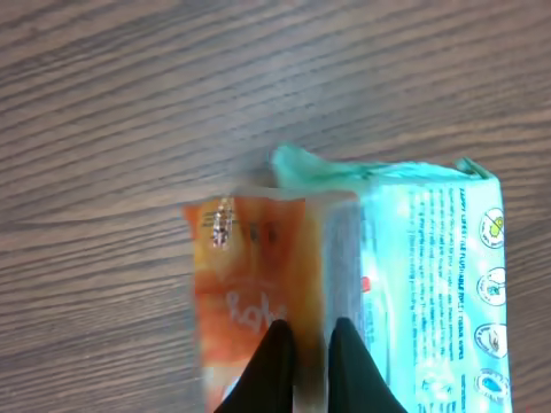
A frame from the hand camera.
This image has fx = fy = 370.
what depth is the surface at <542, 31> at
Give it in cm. 21.3 cm, roughly.
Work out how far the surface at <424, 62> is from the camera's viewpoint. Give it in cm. The camera is 21.5 cm from the surface at <424, 62>.
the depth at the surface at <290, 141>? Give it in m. It's 0.219 m away.
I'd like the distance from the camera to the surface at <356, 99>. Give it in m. I'd say 0.217 m.
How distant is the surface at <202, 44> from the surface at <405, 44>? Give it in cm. ~11.8 cm
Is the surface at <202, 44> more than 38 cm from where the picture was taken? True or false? false
